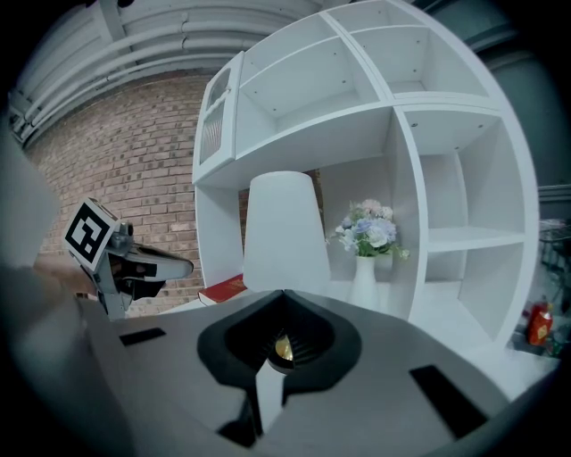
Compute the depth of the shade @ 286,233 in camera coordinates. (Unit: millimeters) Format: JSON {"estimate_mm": 177}
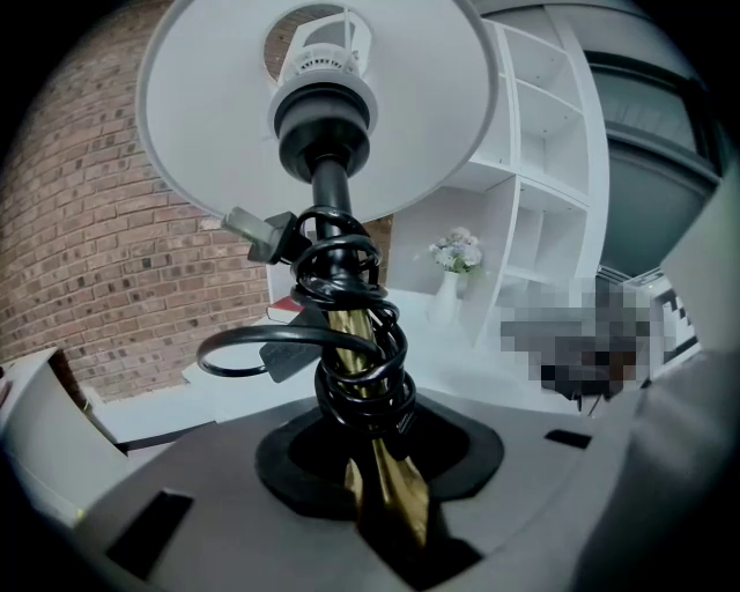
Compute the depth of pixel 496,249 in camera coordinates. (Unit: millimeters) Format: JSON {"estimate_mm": 416}
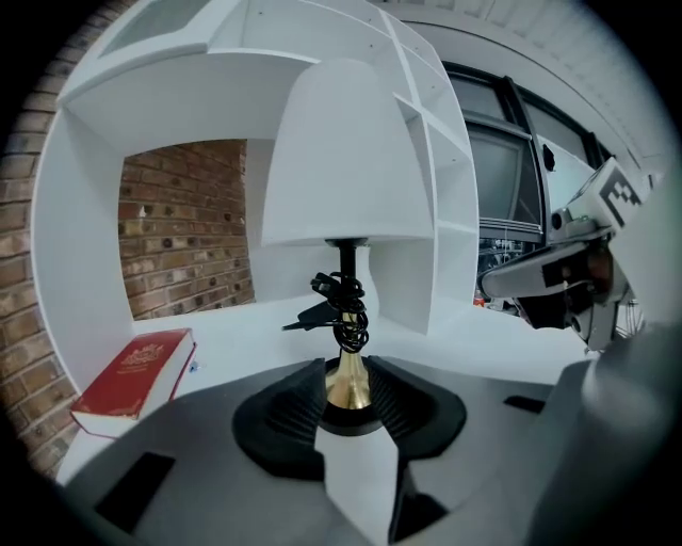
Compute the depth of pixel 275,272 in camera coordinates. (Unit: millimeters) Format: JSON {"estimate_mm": 815}
